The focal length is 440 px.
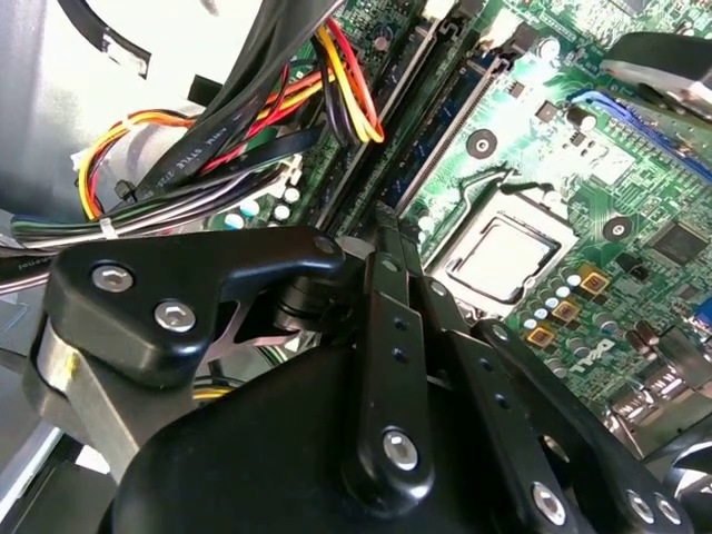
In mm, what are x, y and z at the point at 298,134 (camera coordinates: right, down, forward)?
(-16, -38, 130)

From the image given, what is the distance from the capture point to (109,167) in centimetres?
19.3

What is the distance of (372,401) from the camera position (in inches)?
2.70

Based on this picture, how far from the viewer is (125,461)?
0.062 m

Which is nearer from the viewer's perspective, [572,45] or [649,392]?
[572,45]

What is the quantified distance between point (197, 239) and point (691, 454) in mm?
216

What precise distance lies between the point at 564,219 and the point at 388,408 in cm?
14.8

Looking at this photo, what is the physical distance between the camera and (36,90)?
18.0cm

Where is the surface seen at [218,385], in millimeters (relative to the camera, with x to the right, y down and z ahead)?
(-78, 69, 253)

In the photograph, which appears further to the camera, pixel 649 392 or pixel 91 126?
pixel 649 392

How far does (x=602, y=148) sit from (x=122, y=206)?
171mm

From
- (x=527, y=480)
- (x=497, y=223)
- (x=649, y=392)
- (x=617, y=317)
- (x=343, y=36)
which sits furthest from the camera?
(x=649, y=392)

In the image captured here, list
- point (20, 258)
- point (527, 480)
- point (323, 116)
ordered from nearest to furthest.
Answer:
point (527, 480) < point (20, 258) < point (323, 116)

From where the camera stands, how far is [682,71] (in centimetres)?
10.1

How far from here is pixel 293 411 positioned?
6.9 centimetres

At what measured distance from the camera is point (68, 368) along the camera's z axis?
0.071m

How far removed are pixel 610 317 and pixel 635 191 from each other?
0.216ft

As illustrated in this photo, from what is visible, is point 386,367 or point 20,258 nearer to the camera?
point 386,367

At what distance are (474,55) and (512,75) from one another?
0.78 inches

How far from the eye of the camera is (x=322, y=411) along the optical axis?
0.072m

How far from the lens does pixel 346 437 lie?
0.215 ft

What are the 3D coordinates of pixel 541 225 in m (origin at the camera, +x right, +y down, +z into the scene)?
(0.078, -0.016, 0.184)

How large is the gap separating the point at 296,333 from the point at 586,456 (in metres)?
0.069
